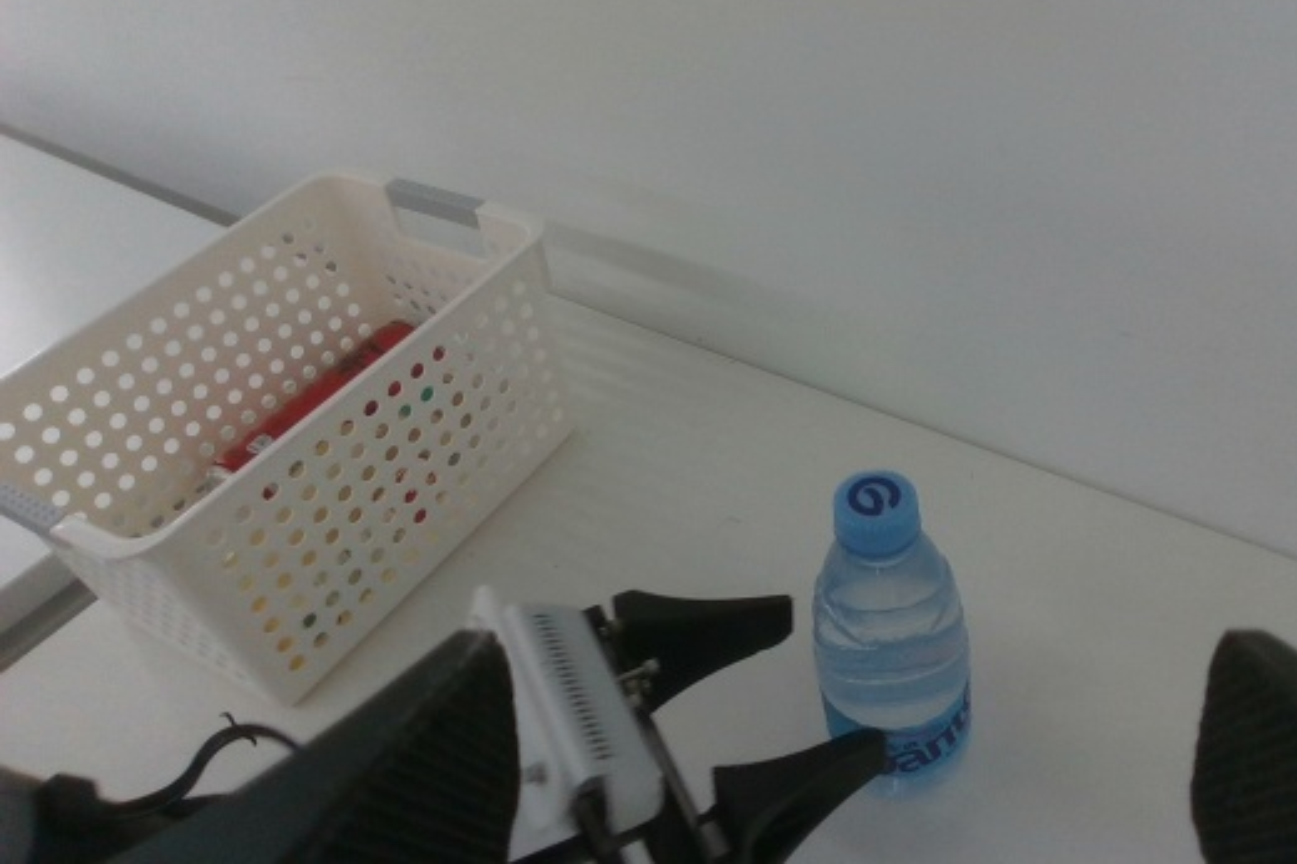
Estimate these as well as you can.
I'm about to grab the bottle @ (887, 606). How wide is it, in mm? Just about 58 mm.
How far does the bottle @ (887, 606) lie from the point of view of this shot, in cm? Somewhere near 41.5 cm.
